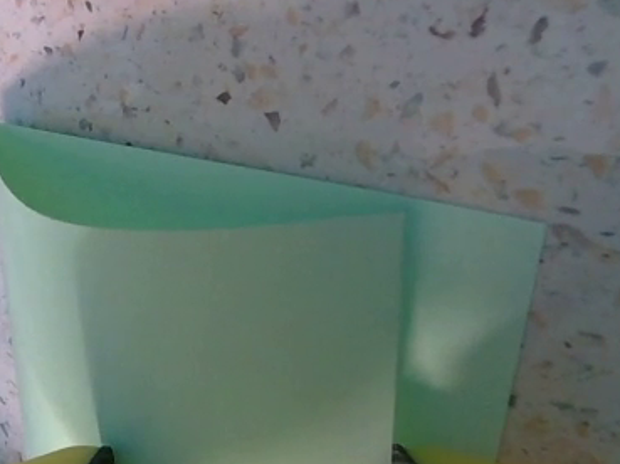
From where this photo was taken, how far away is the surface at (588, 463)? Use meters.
0.085
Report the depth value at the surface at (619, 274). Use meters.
0.077
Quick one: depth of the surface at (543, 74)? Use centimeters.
7.4
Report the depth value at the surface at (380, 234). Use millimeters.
87
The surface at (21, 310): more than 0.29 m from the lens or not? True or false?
False
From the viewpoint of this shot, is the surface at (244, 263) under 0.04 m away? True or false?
False
